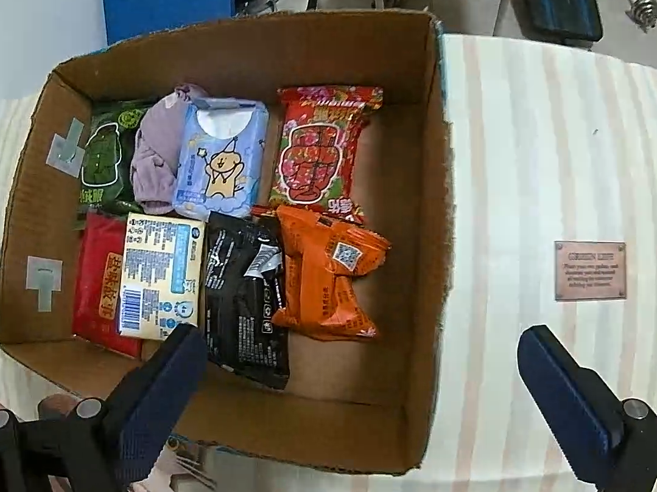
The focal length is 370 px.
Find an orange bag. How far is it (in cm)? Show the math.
Pixel: (333, 276)
Edge pixels: (317, 339), (334, 217)
Apparent size = sqrt((334 - 317)^2 + (339 - 217)^2) = 123 px
Real size ≈ 9.0 cm
Distance from the camera = focal length * real size / apparent size = 370 * 9.0 / 123 = 27.1 cm
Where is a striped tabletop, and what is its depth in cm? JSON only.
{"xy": [607, 148], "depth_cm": 30.0}
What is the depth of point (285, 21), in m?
0.21
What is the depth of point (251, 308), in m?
0.26
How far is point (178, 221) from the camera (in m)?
0.27
